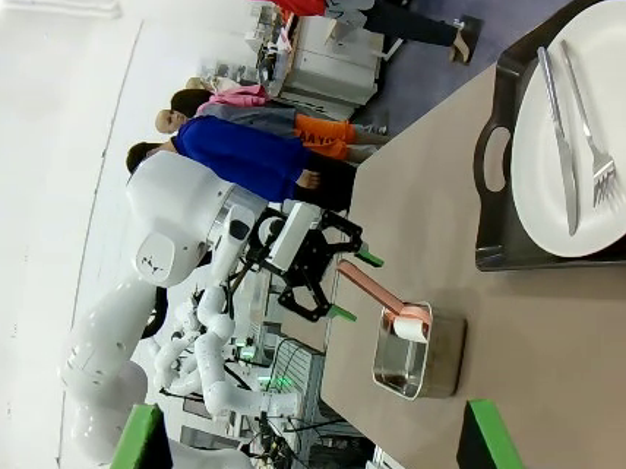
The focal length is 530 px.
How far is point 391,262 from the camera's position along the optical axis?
0.971 meters

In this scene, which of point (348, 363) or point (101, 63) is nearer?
point (348, 363)

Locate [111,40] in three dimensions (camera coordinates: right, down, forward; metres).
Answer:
(-1.936, -1.900, 4.672)

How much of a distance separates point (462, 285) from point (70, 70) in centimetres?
489.5

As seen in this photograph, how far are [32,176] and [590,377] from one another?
4960mm

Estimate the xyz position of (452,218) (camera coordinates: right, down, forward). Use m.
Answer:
(0.203, -0.025, 0.756)

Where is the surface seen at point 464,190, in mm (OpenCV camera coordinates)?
(214, -64, 734)

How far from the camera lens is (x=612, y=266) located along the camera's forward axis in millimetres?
416

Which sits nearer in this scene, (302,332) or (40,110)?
(302,332)

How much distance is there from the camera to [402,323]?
0.735 m

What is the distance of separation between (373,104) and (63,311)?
3.260 metres

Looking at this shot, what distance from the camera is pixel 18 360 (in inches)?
169.26

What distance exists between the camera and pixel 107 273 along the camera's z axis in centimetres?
457.7

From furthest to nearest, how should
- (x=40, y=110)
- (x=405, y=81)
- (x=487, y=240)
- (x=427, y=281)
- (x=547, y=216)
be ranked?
(x=40, y=110) → (x=405, y=81) → (x=427, y=281) → (x=487, y=240) → (x=547, y=216)

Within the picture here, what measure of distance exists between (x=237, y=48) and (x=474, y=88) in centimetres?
460.9

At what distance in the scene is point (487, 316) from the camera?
1.987 ft

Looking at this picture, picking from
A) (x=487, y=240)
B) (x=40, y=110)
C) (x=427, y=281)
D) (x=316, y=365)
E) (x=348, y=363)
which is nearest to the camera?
(x=487, y=240)

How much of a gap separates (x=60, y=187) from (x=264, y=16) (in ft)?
7.813

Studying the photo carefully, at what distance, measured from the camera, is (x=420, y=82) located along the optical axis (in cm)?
320.2

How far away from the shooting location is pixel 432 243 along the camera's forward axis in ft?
2.642

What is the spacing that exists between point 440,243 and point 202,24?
4921 mm

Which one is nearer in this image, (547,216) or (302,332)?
(547,216)

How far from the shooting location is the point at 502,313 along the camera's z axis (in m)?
0.576
